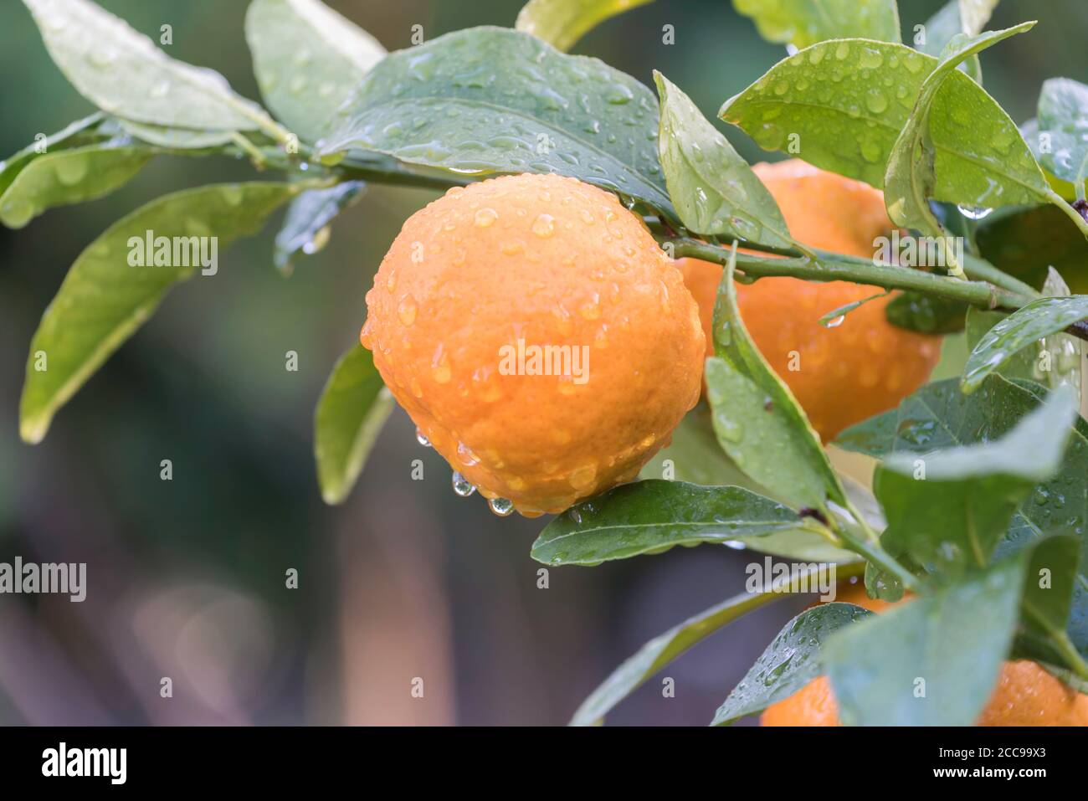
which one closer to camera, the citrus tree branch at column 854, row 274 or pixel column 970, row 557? pixel column 970, row 557
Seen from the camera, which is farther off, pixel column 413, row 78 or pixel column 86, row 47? pixel column 86, row 47
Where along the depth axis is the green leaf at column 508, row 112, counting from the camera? 289 mm
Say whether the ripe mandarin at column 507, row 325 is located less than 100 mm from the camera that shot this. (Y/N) N
